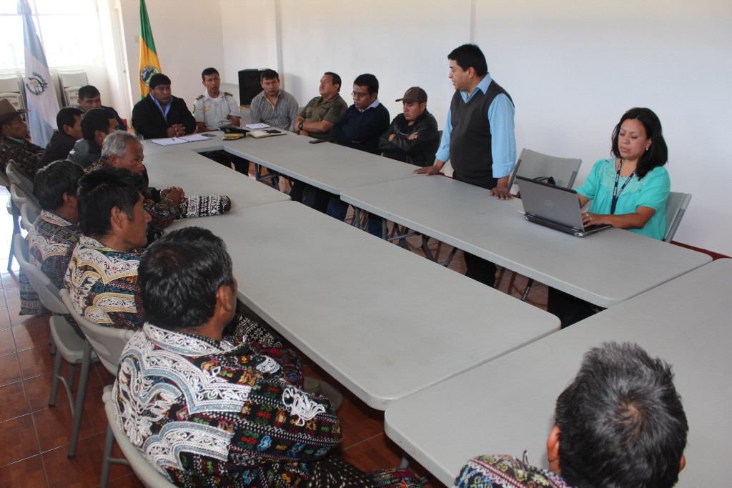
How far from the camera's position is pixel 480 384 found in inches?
54.1

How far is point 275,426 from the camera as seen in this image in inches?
44.8

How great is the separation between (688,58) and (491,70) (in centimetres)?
177

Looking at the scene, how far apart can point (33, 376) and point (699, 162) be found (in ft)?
14.9

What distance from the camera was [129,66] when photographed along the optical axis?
9242mm

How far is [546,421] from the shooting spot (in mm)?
1249

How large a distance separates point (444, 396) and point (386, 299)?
0.55 meters

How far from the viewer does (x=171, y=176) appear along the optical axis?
11.3ft

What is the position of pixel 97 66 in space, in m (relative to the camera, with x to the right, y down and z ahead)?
(-4.97, -3.30, 10.18)

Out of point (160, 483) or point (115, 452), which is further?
point (115, 452)

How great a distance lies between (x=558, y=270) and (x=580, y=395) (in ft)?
4.02

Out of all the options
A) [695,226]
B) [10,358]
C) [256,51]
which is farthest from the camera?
[256,51]

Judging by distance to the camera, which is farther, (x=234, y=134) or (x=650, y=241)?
(x=234, y=134)

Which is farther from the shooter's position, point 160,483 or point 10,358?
point 10,358

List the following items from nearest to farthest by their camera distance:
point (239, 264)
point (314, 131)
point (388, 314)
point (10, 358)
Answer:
1. point (388, 314)
2. point (239, 264)
3. point (10, 358)
4. point (314, 131)

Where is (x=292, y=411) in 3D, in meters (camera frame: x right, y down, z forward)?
(-0.16, 0.36, 1.18)

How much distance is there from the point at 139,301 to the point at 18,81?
9.41m

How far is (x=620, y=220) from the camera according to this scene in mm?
2412

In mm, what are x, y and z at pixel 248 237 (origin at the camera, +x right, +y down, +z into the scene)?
(-511, -28, 2389)

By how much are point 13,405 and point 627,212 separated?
300 centimetres

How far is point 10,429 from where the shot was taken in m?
2.40

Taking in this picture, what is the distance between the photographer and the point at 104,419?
8.11ft

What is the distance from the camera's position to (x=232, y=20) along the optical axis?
9.52 m
